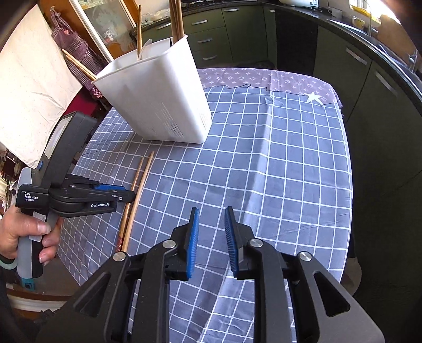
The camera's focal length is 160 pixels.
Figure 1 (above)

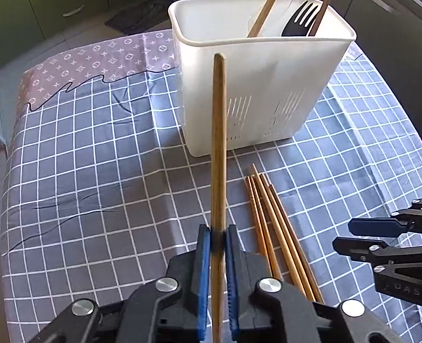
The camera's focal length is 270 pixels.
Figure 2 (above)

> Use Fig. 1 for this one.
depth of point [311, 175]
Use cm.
19.0 centimeters
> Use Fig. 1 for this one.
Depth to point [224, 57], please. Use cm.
142.1 centimeters
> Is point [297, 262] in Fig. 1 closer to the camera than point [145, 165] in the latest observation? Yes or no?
yes
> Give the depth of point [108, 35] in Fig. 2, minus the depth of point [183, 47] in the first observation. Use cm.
130.9 centimeters
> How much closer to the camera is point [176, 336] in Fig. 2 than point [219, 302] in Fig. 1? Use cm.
8.3 centimeters
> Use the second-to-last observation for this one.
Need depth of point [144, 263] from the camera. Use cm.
6.2 centimeters
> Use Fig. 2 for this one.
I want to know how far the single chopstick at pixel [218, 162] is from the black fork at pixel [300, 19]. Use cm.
18.7 centimeters
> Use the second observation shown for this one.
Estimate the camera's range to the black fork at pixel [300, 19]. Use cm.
20.9 centimeters
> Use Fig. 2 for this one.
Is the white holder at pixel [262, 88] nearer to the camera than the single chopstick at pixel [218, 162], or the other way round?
the single chopstick
